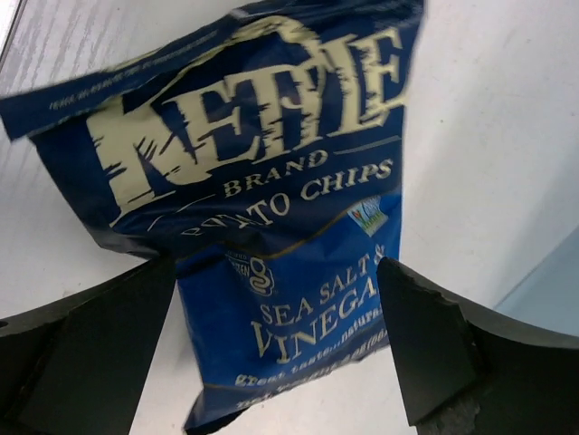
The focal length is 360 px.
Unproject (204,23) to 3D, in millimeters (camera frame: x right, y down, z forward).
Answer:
(-37, -86, 152)

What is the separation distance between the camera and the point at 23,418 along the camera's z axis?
69mm

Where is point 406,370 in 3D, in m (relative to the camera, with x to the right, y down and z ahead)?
(0.037, 0.047, 0.113)

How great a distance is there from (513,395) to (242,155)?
0.09m

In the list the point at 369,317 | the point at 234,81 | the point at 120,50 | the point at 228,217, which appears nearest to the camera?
the point at 234,81

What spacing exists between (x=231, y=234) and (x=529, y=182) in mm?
230

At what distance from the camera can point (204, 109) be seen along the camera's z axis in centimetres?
10.3

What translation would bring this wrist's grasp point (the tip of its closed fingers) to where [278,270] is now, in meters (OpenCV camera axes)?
(0.002, 0.002, -0.013)

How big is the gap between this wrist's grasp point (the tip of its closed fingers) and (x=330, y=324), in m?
0.04

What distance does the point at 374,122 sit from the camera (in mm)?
128

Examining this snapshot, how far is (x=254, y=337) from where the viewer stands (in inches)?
5.83

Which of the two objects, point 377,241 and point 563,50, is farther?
point 563,50

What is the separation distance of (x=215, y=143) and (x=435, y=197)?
6.55 inches

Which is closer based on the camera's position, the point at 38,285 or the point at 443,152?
the point at 38,285

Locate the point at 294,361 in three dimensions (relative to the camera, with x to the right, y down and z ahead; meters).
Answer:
(0.002, 0.059, 0.152)

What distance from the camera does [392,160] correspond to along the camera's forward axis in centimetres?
14.8

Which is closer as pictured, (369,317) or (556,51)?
(369,317)

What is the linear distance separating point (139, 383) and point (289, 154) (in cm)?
9.1

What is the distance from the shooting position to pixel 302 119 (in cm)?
11.4

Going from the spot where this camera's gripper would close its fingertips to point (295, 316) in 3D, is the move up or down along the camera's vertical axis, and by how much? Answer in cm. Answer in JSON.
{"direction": "down", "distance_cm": 2.1}

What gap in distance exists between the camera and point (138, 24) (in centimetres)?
14.4

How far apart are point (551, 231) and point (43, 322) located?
330 mm

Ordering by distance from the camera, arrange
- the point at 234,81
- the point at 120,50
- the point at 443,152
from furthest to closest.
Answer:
the point at 443,152, the point at 120,50, the point at 234,81

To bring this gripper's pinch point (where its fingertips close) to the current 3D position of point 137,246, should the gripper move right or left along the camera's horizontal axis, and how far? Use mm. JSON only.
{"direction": "left", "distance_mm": 47}

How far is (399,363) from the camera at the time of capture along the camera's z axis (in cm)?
12.0

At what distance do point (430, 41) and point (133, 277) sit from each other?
18.7 centimetres

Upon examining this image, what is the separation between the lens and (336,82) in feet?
0.37
